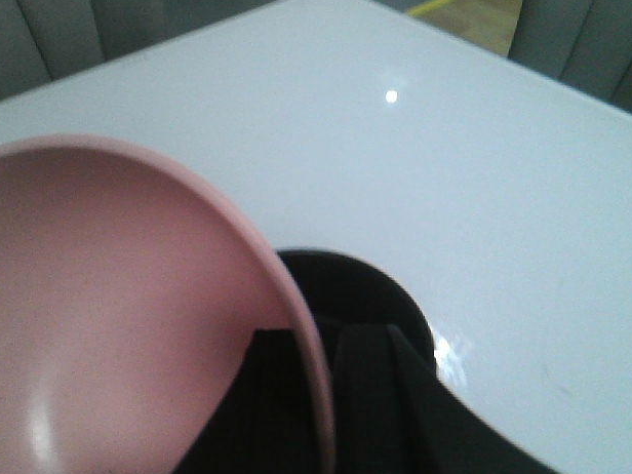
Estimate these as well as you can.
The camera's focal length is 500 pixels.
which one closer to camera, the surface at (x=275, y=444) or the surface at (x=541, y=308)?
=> the surface at (x=275, y=444)
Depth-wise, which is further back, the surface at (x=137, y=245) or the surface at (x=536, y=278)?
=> the surface at (x=536, y=278)
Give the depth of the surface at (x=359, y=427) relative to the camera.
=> ~87 mm
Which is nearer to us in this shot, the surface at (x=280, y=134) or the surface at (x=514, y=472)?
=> the surface at (x=514, y=472)
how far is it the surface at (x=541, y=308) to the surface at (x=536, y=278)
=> ~32 mm
